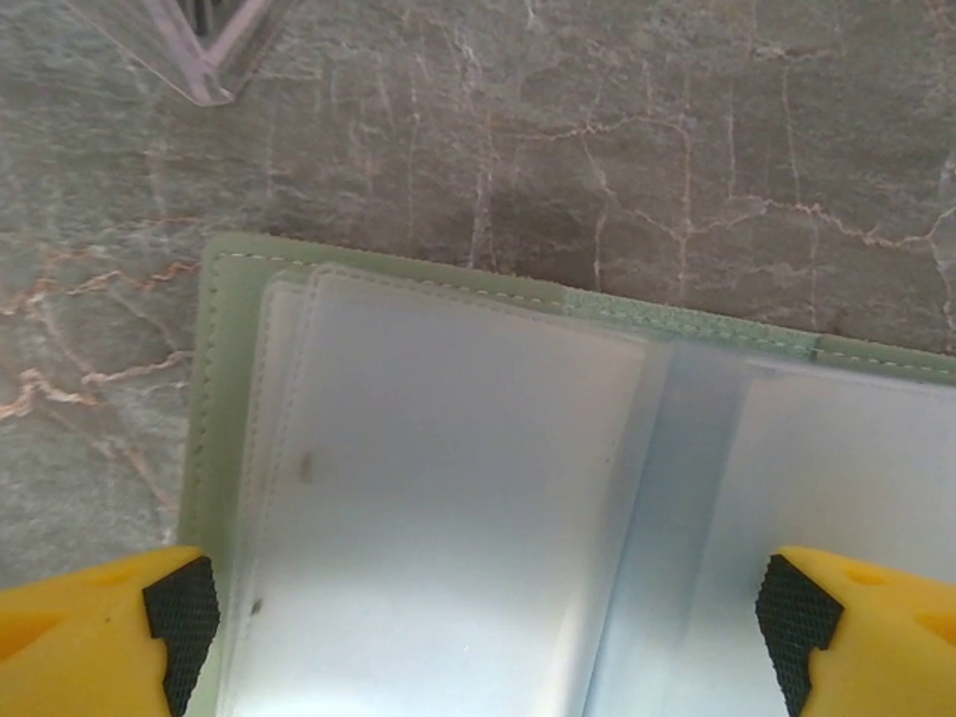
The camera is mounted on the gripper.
Robot, how far forward along the gripper's pointing direction is the sage-green wallet at 480,493 from your fingertips?
1.0 cm.
Work out how much the end effector should move sideways and vertically to point at the sage-green wallet at 480,493.
0.1 cm left, 0.8 cm up.
